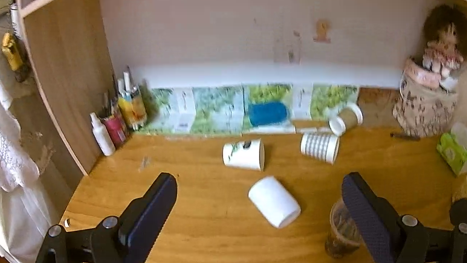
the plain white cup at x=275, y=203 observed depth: 372 millimetres
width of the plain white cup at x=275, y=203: 63 millimetres
